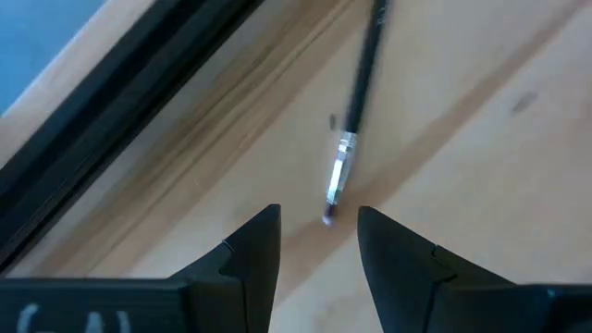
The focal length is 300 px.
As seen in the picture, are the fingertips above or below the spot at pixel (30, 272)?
above

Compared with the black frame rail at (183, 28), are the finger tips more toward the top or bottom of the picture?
bottom

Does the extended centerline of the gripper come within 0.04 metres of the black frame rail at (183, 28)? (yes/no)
no

